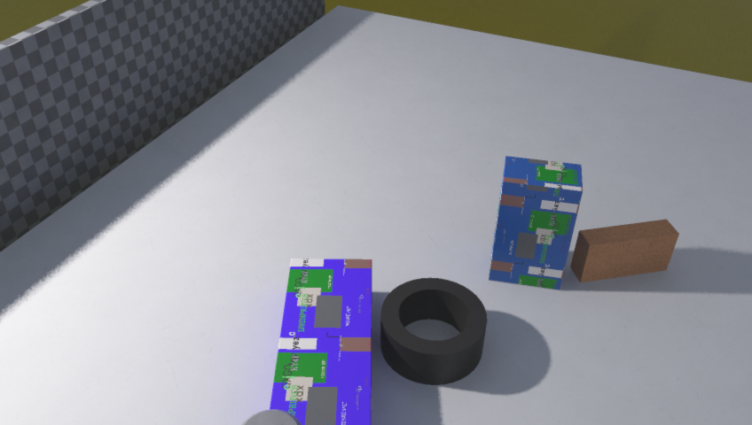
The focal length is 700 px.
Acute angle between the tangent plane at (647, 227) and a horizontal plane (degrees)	0
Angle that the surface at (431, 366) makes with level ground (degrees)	90
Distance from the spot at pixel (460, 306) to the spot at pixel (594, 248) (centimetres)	19
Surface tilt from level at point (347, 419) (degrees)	0
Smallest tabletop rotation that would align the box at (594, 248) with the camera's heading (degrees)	78
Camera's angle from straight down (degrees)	52
